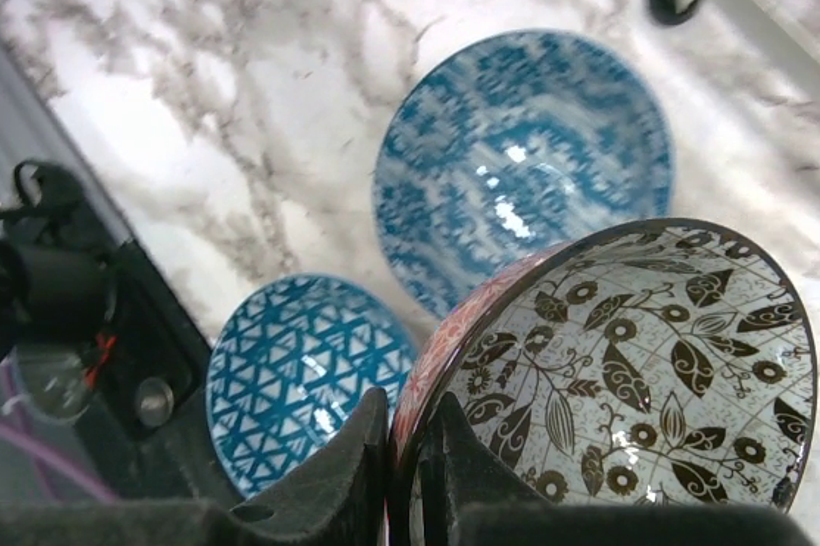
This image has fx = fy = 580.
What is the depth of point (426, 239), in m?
0.26
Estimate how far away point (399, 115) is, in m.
0.24
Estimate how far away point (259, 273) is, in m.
0.34
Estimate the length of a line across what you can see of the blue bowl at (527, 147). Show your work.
Actual size ≈ 11.7 cm
Edge pixels: (375, 219), (650, 92)
Apparent size = √((650 - 375)² + (219 - 92)²) = 303 px
